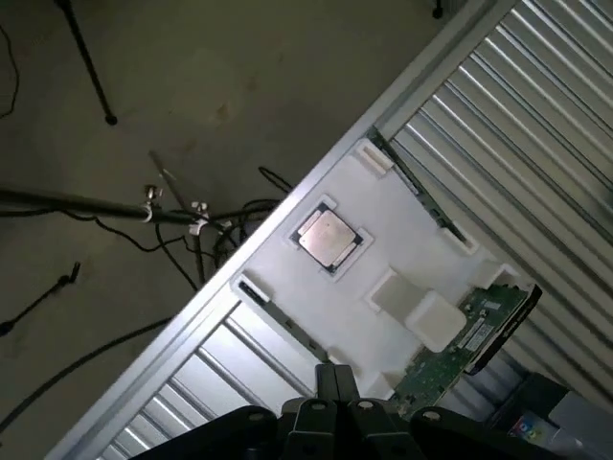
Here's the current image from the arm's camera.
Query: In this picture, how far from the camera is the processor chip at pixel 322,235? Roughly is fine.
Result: 0.35 m
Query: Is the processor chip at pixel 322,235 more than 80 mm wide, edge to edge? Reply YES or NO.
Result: NO
